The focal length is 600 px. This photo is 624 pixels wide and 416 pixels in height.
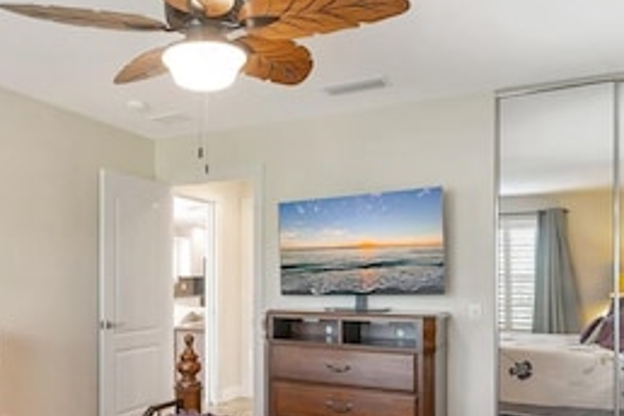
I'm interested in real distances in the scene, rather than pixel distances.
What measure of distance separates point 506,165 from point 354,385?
1.75m

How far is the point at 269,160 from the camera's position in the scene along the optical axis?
4822 mm

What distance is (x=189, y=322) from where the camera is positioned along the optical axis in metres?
6.67

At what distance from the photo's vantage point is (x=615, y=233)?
4.00 metres

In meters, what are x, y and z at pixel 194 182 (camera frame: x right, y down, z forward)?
(-1.04, -0.19, 5.04)

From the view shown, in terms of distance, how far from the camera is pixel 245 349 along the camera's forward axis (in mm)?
6730

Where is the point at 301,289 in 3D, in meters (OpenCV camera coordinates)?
(-0.12, 0.64, 4.53)

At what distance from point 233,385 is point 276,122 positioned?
312cm

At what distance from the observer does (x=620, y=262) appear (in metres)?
3.98

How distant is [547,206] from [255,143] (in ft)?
6.97

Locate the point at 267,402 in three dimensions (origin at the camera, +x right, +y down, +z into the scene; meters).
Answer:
(-0.34, 1.40, 4.12)

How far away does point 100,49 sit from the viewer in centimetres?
317

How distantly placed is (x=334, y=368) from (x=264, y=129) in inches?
78.1

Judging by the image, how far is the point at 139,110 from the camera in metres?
4.24

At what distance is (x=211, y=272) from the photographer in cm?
621

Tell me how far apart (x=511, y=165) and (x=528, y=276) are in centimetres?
73

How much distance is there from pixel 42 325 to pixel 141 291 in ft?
3.00

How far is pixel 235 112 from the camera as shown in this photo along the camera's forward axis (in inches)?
176
